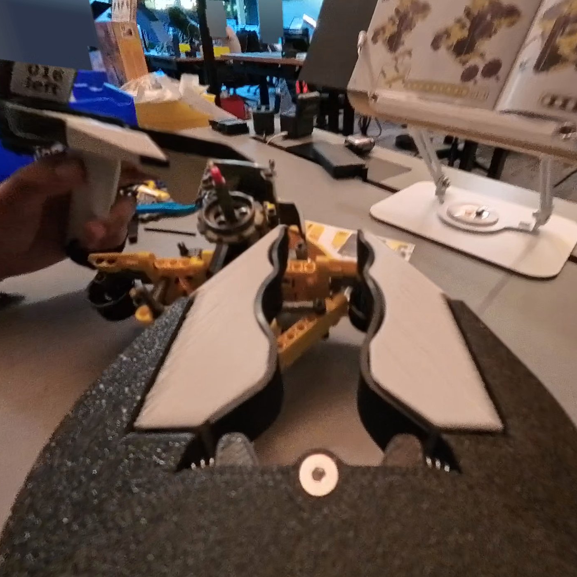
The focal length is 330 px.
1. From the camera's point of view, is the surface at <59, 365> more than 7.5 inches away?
Yes.
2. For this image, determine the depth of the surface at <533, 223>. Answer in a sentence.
It's 14.2 inches away.
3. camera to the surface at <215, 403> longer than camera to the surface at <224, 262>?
No.
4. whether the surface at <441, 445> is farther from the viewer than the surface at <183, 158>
No.
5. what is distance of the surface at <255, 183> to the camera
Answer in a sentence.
It's 8.6 inches away.
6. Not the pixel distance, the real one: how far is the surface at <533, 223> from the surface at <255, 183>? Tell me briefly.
About 13.6 inches apart.
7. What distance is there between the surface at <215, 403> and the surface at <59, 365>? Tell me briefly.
About 9.4 inches apart.
